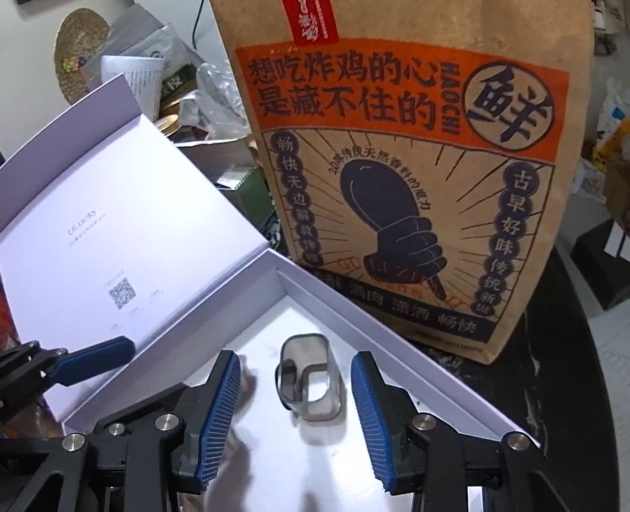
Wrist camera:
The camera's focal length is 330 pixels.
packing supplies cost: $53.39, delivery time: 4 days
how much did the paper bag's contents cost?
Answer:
can't tell from the photo
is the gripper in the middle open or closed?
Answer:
it's open, with a gap between its fingers.
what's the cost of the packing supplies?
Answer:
$53.39
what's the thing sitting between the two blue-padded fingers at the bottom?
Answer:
it's a small, see-through greyish plastic piece shaped like a rounded square cup or ring.
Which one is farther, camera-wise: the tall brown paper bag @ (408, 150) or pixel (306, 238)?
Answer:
Pixel (306, 238)
